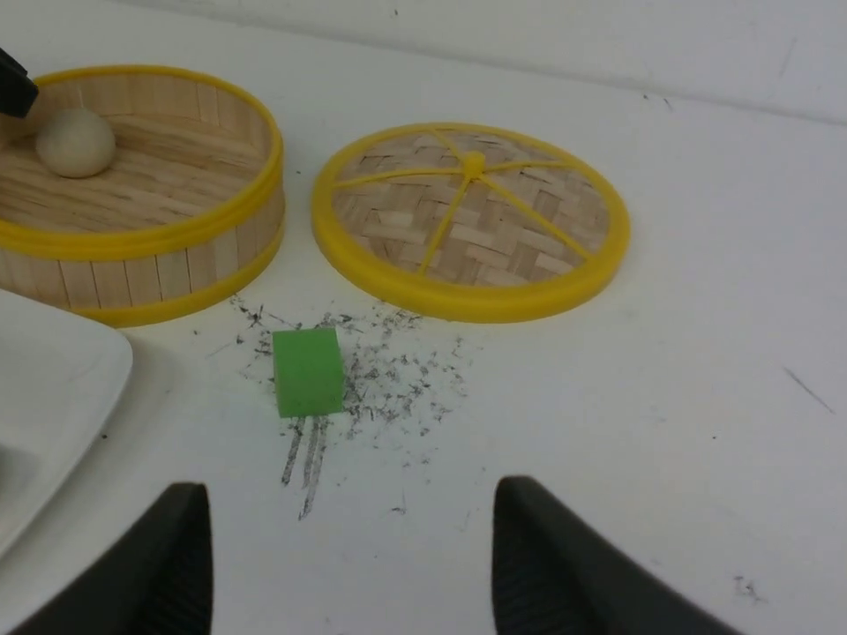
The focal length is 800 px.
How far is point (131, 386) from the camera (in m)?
0.455
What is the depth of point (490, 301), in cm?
49.1
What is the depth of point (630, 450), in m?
0.428
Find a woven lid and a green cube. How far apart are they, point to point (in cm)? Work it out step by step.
Woven lid: pixel (471, 223), depth ≈ 52.6 cm
Green cube: pixel (306, 349), depth ≈ 43.2 cm
Difference in the image plane ≈ 13.4 cm
Depth difference = 52.6 - 43.2 = 9.4 cm
Distance = √(difference in the image plane² + depth difference²) = √(13.4² + 9.4²) = 16.4 cm
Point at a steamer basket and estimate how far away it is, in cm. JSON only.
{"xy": [134, 243], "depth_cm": 45.3}
